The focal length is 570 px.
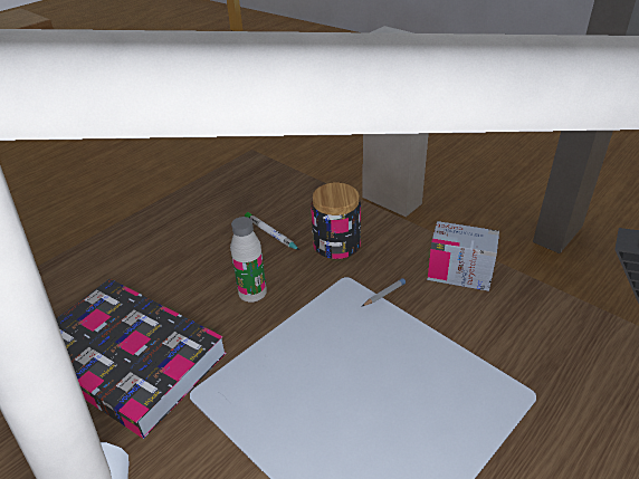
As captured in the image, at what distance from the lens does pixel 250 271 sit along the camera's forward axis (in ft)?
2.771

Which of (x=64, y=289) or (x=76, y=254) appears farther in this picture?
(x=76, y=254)

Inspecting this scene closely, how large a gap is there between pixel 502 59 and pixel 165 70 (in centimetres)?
15.8

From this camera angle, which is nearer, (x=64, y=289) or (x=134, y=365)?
(x=134, y=365)

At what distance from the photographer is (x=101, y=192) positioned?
2.313 m

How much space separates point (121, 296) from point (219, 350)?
18.3cm

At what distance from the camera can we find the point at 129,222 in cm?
105.7

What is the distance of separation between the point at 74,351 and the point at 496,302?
2.011 ft

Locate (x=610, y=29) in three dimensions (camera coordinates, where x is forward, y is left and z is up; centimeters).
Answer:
(146.3, -75.7, 54.6)

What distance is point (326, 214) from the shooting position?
89.9cm

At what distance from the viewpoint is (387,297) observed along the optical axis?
2.886 feet

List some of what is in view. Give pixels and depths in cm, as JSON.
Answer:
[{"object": "marker", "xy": [272, 231], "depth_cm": 100.2}, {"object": "box", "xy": [463, 256], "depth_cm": 85.5}, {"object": "book", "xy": [135, 354], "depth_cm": 76.5}, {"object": "bottle", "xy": [247, 260], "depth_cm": 83.0}]

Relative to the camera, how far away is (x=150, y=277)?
3.073 feet

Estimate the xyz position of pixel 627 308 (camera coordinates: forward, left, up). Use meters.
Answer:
(1.710, -0.933, -0.210)

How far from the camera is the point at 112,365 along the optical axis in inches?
29.59

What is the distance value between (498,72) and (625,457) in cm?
58.1

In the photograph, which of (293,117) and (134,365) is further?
(134,365)

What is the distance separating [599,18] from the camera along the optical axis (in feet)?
4.814
